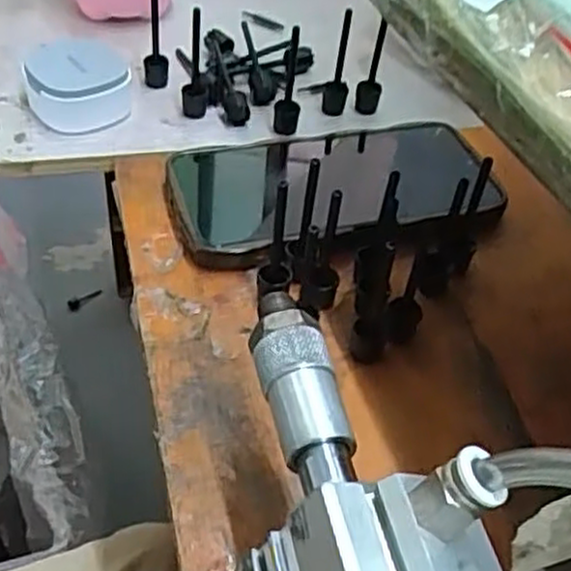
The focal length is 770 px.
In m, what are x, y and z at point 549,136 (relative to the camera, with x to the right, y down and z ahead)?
(0.072, -0.041, 0.212)

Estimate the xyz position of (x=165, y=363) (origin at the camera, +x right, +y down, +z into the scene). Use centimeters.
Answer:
(-5.0, 3.3, 32.2)

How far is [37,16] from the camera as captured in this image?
1.666 ft

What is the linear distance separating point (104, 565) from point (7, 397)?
0.230 m

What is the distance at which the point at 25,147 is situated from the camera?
41.4 centimetres

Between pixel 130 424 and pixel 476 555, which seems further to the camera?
pixel 130 424

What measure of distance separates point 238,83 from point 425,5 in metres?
0.221

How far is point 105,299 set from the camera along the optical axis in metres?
1.281

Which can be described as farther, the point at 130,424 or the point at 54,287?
the point at 54,287

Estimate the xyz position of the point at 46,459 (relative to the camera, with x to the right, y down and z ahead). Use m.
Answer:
(-0.178, 0.130, 0.571)

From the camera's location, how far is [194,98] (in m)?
0.450

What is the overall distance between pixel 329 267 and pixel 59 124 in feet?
0.602

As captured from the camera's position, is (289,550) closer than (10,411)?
Yes

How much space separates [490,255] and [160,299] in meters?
0.162

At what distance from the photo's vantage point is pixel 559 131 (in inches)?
8.19

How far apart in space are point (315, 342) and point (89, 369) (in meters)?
1.005

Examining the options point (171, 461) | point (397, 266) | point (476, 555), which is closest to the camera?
point (476, 555)

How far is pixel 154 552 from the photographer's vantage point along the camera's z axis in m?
0.454

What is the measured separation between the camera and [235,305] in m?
0.349

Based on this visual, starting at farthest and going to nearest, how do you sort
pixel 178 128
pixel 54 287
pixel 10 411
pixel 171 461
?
pixel 54 287 → pixel 10 411 → pixel 178 128 → pixel 171 461

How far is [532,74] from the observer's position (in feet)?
0.747

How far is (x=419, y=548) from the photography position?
176 mm
